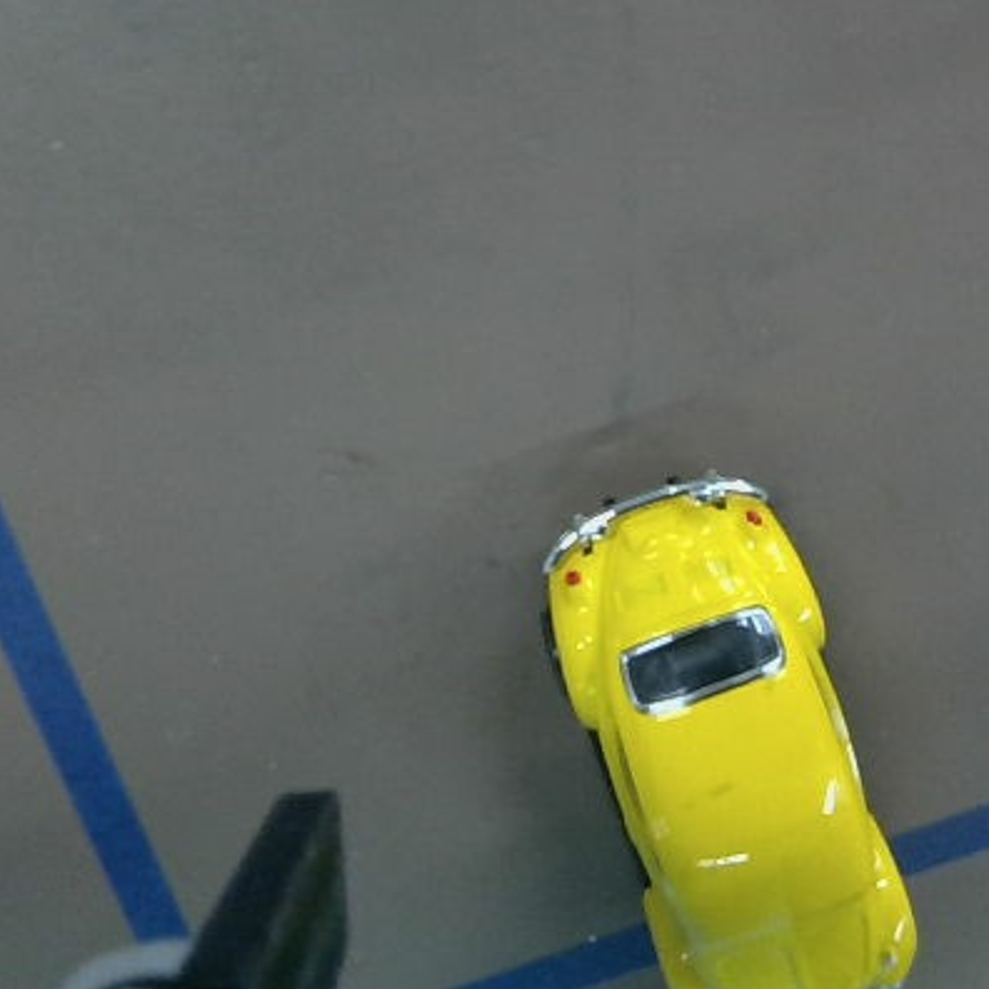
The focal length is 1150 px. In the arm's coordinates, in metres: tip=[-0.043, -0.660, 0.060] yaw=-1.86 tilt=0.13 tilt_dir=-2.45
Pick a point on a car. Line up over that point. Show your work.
Car: pixel (683, 623)
Spot straight below the gripper: (660, 730)
Error right in the picture: about 0.005 m
Error up in the picture: about 0.015 m
Picture right, in the arm's axes = (cos(yaw), sin(yaw)) = (cos(-1.86), sin(-1.86)) = (-0.285, -0.958)
Picture up, in the arm's axes = (-sin(yaw), cos(yaw)) = (0.958, -0.285)
Move = error right * picture right + error up * picture up = 0.005 * (-0.285, -0.958) + 0.015 * (0.958, -0.285) = (0.013, -0.009) m
New position = tip + move = (-0.043, -0.660) + (0.013, -0.009) = (-0.030, -0.669) m
Length of the move = sqrt(0.013^2 + (-0.009)^2) = 0.016 m
Lined up to begin with (within 0.02 m)? 0.016 < 0.02, so yes
